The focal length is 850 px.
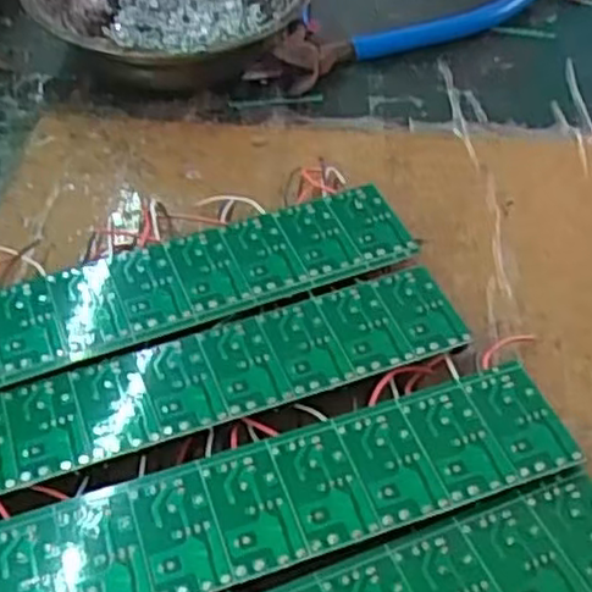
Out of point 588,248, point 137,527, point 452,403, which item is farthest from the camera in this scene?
point 588,248

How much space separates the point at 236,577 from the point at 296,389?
0.060m

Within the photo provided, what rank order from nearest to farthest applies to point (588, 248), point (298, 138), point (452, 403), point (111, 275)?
1. point (452, 403)
2. point (111, 275)
3. point (588, 248)
4. point (298, 138)

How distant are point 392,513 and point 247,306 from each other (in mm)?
84

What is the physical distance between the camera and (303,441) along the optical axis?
24.4 centimetres

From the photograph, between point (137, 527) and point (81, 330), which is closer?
point (137, 527)

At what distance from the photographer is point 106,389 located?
0.837ft

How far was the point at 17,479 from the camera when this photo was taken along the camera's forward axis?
0.234 m

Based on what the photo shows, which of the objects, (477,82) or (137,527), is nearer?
(137,527)

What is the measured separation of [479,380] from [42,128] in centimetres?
21.4

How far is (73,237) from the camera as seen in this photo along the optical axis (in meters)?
0.316

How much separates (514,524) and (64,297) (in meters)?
0.155

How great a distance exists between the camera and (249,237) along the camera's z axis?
0.296 meters

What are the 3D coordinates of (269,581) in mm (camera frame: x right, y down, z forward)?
(-7, 74, 220)

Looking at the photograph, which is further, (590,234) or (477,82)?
(477,82)

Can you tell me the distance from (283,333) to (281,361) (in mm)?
11

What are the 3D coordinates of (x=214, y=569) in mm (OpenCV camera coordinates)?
(-21, 70, 219)

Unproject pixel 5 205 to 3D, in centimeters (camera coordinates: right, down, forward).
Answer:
(-11.4, -3.5, 32.8)

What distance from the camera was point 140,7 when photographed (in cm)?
40.2

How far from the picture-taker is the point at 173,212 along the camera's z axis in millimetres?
323

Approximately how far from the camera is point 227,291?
0.914 ft

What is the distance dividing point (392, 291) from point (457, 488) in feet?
0.245

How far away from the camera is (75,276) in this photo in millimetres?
280
